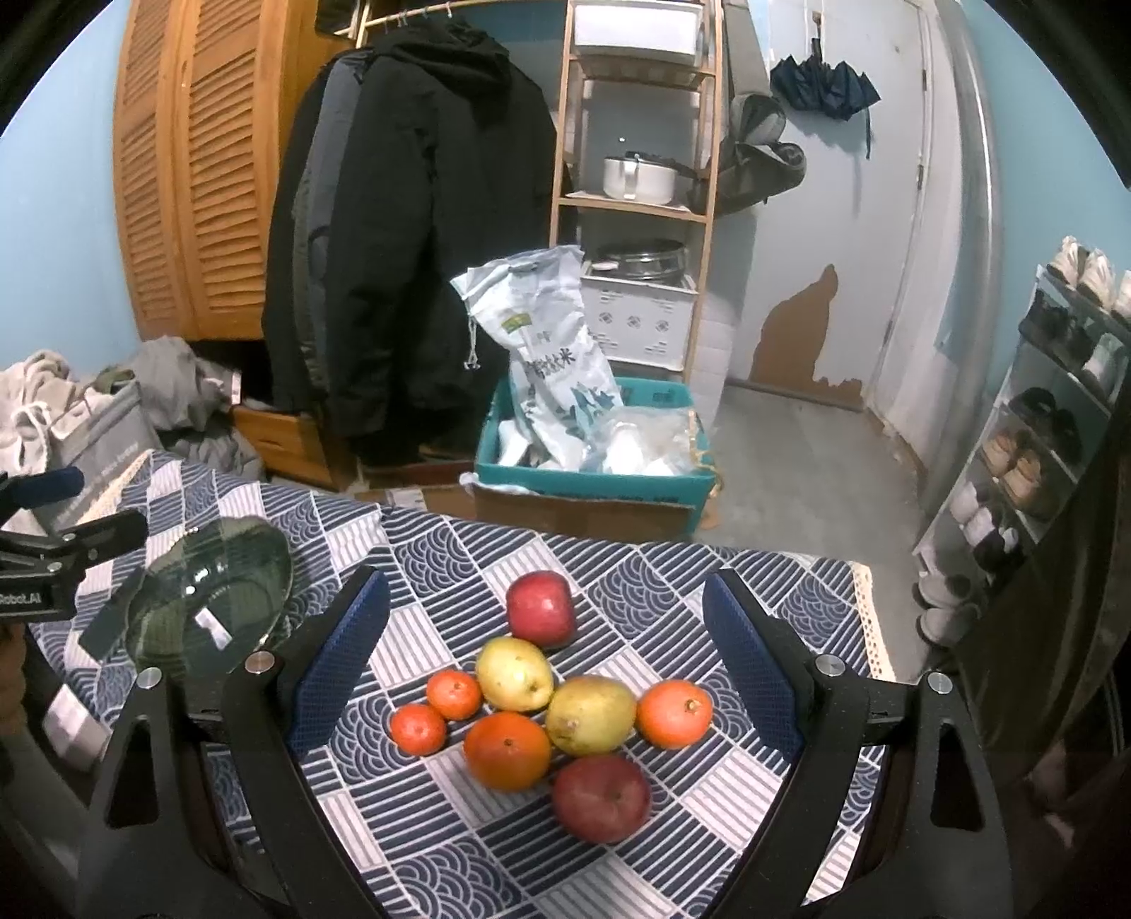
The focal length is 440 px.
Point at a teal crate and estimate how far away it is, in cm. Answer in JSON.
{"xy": [673, 489], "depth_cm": 60.7}
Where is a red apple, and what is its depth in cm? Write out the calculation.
Pixel: (539, 604)
Opposite edges: (507, 615), (573, 604)
Apparent span = √((573 - 507)² + (615 - 604)²) = 67 px
True span ≈ 5.7 cm
Distance from the camera = focal length · true span / apparent span = 440 · 5.7 / 67 = 37.4 cm
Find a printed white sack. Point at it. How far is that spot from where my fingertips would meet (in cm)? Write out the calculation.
Where the fingertips would meet: pixel (550, 577), depth ≈ 12.9 cm
Printed white sack: pixel (524, 298), depth ≈ 61.9 cm
Forward = object depth - fingertip depth = 61.9 - 12.9 = 49.0 cm
Right of the fingertips ≈ -3.5 cm
Down from the fingertips ≈ -27.2 cm
Total distance = √(forward² + right² + down²) = √(49.0² + (-3.5)² + (-27.2)²) = 56.2 cm
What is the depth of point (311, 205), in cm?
54.5
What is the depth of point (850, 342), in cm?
140.5
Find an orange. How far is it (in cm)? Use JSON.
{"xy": [504, 748], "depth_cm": 25.9}
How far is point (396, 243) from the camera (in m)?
0.576
